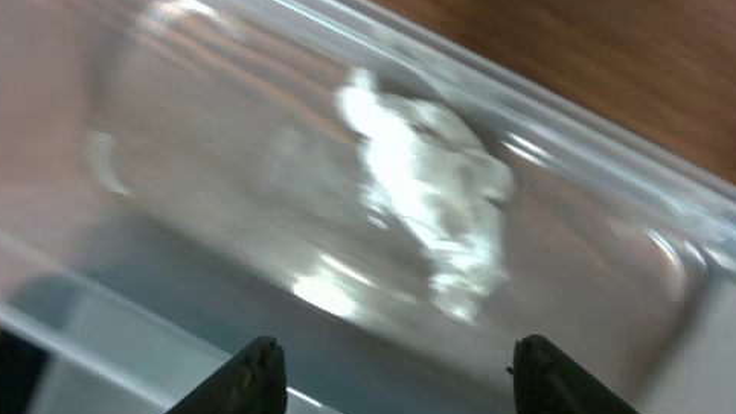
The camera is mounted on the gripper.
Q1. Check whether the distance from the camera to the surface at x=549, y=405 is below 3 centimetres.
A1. No

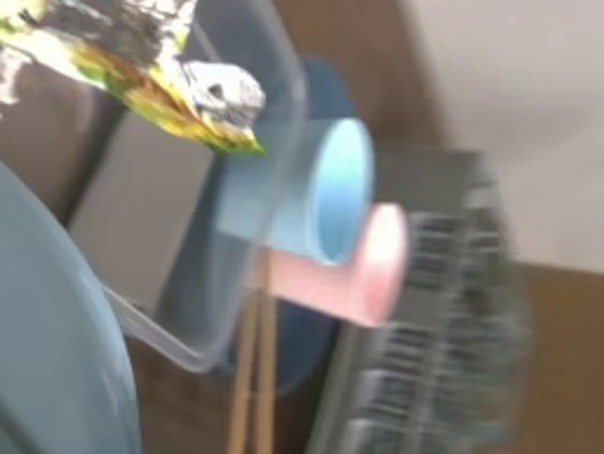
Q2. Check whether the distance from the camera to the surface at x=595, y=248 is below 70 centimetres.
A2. No

